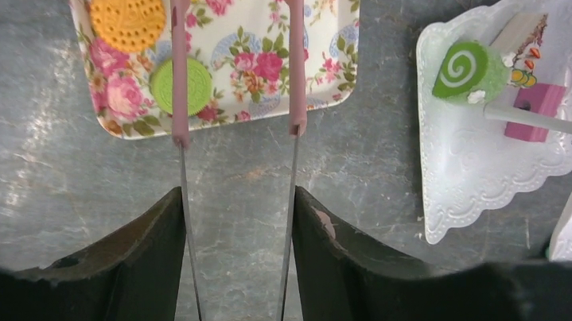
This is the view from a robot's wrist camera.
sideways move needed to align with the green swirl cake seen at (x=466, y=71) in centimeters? 21.1 cm right
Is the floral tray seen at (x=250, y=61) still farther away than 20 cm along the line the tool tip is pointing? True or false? False
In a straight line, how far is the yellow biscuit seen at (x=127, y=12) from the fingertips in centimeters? Approximately 15.1 cm
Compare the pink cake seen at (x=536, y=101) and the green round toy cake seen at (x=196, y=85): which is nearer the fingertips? The green round toy cake
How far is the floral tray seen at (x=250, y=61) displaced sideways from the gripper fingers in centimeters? 0.9 cm right
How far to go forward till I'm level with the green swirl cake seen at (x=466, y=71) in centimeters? Approximately 17.6 cm
